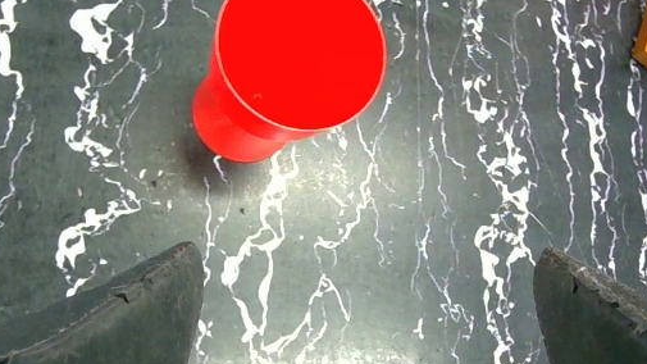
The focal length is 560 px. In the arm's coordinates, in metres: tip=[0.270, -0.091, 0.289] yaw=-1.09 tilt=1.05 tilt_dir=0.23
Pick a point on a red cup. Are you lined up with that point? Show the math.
Red cup: pixel (296, 69)
Going straight down, the gripper lands at: (222, 256)
Gap right in the picture ≈ 0.029 m
Gap up in the picture ≈ 0.114 m
Picture right, in the arm's axes = (cos(yaw), sin(yaw)) = (cos(-1.09), sin(-1.09)) = (0.462, -0.887)
Picture up, in the arm's axes = (-sin(yaw), cos(yaw)) = (0.887, 0.462)
Move = gap right × picture right + gap up × picture up = 0.029 × (0.462, -0.887) + 0.114 × (0.887, 0.462) = (0.115, 0.027) m
Goal = tip + move = (0.270, -0.091) + (0.115, 0.027) = (0.385, -0.064) m
Length of the move = √(0.115² + 0.027²) = 0.118 m
Lined up (within 0.02 m)? 0.118 ≥ 0.02, so no
